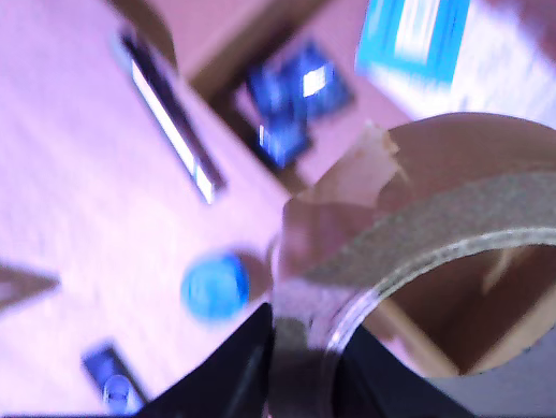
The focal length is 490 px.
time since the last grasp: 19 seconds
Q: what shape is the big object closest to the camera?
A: a ring
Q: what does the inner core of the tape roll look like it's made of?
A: cardboard
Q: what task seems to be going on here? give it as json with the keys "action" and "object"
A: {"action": "holding or moving", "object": "roll of tape"}
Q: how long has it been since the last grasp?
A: 19 seconds
Q: Tell me how far it is between the box located at (265, 20) and the item located at (170, 117).
A: ~82 mm
Q: Does the item located at (213, 284) measure less than 60 mm from side to side? Yes or no?
A: yes
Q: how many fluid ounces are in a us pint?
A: 16 fluid ounces
